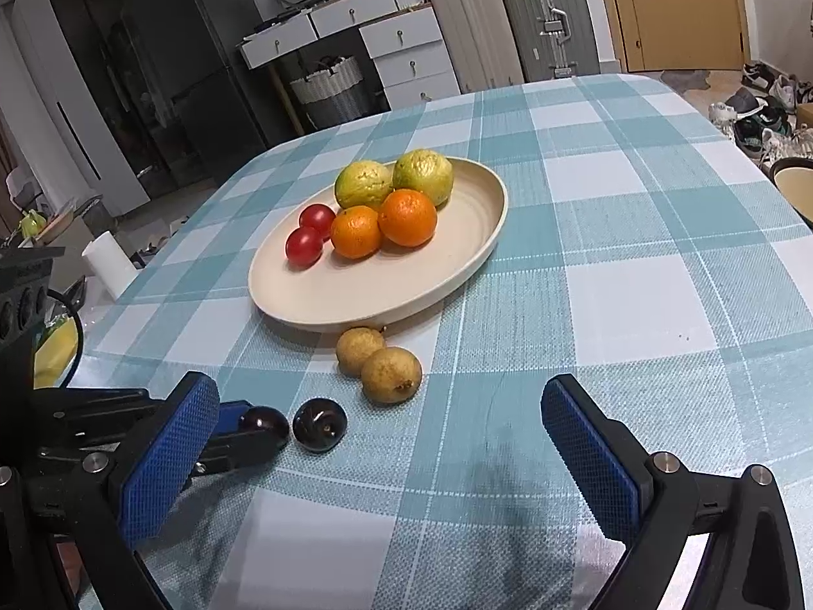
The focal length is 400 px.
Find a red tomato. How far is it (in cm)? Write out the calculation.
Pixel: (303, 246)
Edge pixels: (296, 265), (311, 227)
Size in pixels = √((311 - 296)² + (265 - 227)²) = 41 px
Physical size ≈ 3.1 cm
Depth = focal length · physical size / size in pixels = 400 · 3.1 / 41 = 30.2 cm
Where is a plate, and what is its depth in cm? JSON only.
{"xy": [378, 290], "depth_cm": 25.6}
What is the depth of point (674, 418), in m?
0.123
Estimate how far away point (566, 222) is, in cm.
24.6
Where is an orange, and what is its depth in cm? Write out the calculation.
Pixel: (406, 212)
Edge pixels: (380, 212), (436, 223)
Size in pixels = √((436 - 380)² + (223 - 212)²) = 57 px
Physical size ≈ 3.9 cm
Depth = focal length · physical size / size in pixels = 400 · 3.9 / 57 = 27.4 cm
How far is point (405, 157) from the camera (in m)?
0.291
